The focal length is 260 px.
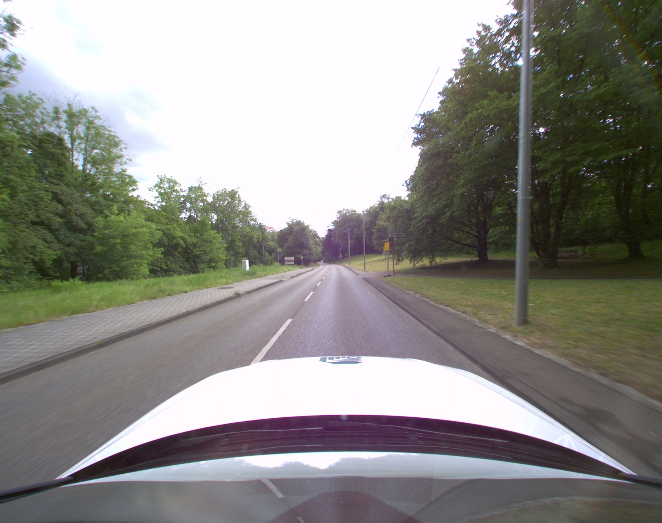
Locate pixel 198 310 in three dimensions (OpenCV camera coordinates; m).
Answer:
(-4.30, 1.58, 8.54)

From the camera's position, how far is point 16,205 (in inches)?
604

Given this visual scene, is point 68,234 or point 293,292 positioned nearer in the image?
point 293,292

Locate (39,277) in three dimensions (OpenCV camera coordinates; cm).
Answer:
(-1969, 104, 1794)

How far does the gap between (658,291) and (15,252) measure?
27465 millimetres

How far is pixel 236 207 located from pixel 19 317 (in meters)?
52.5

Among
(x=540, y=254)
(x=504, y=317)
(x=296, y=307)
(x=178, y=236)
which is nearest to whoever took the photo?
(x=504, y=317)

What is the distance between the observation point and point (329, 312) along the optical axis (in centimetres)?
764

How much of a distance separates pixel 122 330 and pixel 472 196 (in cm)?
1815

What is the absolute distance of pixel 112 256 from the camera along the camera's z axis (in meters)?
22.7

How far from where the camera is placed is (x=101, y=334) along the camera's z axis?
5708mm

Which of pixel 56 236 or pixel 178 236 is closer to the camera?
pixel 56 236

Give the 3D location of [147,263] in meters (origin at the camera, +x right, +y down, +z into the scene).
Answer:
(-16.61, 0.14, 23.80)

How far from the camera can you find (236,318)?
7.30m

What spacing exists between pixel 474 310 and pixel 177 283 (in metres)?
14.2

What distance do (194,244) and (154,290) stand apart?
29149 mm

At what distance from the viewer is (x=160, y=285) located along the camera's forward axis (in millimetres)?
14261

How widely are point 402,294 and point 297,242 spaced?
63381mm

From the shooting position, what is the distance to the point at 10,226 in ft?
49.0

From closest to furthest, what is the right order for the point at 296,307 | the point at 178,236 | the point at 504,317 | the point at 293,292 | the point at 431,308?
1. the point at 504,317
2. the point at 431,308
3. the point at 296,307
4. the point at 293,292
5. the point at 178,236

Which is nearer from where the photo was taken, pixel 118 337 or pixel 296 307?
pixel 118 337

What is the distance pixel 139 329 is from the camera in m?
6.04

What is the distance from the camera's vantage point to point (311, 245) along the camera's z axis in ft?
254
